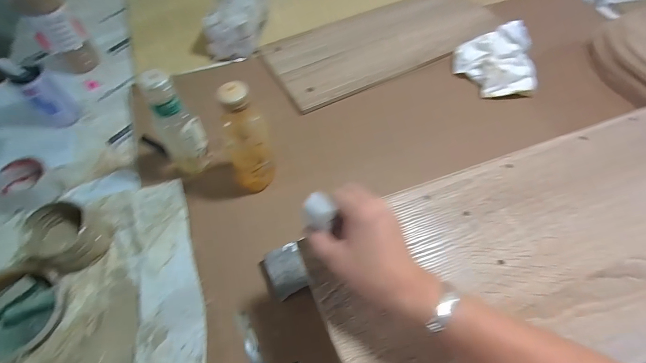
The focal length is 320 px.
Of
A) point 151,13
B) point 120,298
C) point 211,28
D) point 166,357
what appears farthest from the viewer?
point 151,13

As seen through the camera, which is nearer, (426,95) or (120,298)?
(120,298)

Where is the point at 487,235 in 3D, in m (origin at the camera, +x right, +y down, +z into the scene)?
(0.190, 0.062, 0.389)

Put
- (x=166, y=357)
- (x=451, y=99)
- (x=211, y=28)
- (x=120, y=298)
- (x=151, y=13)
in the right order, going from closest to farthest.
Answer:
(x=166, y=357) → (x=120, y=298) → (x=211, y=28) → (x=451, y=99) → (x=151, y=13)

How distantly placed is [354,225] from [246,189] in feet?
1.012

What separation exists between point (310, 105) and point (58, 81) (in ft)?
1.685

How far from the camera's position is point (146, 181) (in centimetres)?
57.2

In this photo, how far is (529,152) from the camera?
0.458 meters

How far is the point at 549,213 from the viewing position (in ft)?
1.337

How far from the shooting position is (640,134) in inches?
18.77

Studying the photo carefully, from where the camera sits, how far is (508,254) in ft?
1.238

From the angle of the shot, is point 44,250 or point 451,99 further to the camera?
point 451,99

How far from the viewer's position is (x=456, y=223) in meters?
0.392

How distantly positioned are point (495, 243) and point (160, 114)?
0.473 meters

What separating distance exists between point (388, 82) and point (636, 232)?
1.614 ft

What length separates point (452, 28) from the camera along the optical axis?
2.741ft

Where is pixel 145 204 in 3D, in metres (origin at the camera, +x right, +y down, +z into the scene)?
(-0.298, 0.039, 0.525)

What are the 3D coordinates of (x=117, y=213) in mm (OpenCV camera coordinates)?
(-349, 54, 529)

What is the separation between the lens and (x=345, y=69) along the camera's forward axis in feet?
2.407

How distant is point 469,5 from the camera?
88.1cm

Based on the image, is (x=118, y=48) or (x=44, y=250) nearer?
(x=44, y=250)

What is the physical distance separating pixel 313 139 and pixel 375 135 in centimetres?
15.3

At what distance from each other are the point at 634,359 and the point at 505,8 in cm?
85.6
